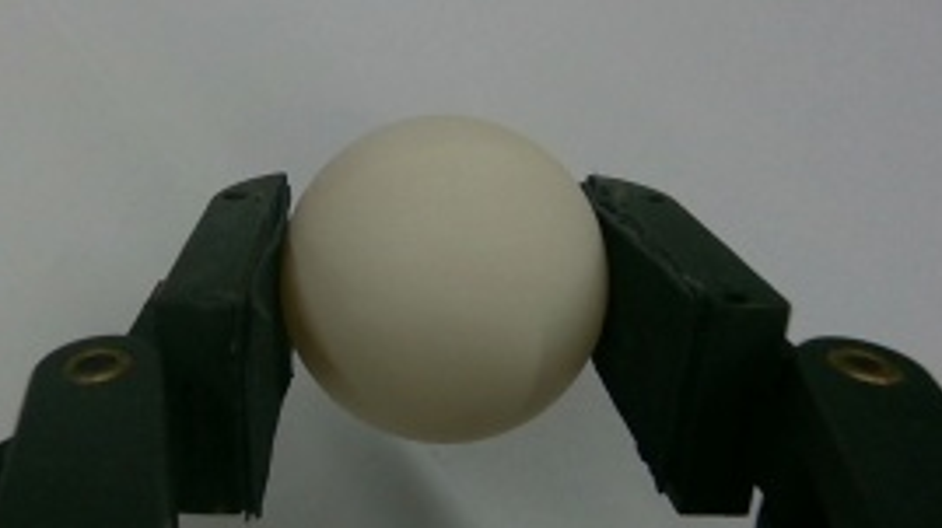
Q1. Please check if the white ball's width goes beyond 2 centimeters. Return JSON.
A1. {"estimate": true}

